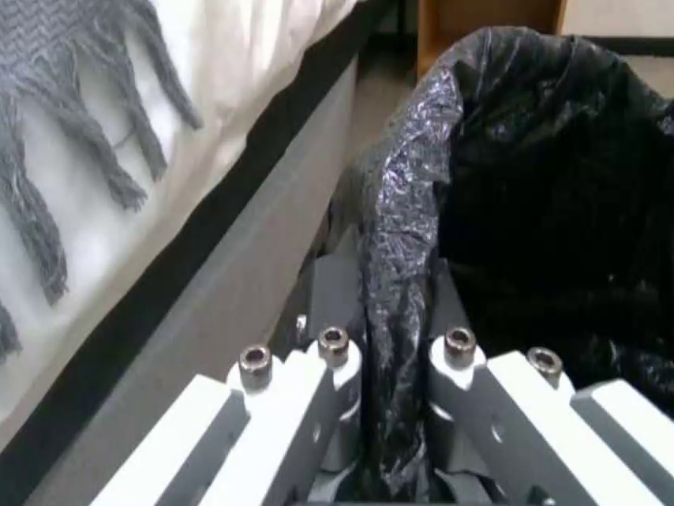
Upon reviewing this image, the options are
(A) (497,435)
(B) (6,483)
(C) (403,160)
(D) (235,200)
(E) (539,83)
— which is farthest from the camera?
(D) (235,200)

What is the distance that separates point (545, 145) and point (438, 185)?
0.289 ft

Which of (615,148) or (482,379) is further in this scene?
(615,148)

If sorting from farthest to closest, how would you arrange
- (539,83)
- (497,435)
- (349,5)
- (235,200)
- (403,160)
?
(349,5)
(235,200)
(539,83)
(403,160)
(497,435)

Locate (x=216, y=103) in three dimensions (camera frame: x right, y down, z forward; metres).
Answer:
(-0.127, -0.118, 0.407)

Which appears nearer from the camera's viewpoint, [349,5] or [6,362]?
[6,362]

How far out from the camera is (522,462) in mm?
68

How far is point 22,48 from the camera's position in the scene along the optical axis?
23.4 cm

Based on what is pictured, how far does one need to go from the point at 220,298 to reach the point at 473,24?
1.205 m

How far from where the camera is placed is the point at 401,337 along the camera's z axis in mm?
93

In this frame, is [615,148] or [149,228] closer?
[615,148]

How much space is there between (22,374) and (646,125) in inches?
14.15

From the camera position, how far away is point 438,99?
0.131m

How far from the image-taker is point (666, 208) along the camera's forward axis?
0.181 meters

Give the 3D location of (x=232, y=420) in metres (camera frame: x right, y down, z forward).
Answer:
(-0.022, 0.026, 0.080)

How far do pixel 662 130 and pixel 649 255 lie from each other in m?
0.048

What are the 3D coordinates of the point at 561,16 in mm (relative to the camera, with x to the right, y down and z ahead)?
(597, -471, 1003)

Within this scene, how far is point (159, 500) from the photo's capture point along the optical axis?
0.203ft

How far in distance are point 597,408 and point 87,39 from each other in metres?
0.324

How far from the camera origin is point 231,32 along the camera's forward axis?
0.401m

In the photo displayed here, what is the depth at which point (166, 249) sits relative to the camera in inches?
16.55

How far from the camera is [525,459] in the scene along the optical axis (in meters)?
0.068
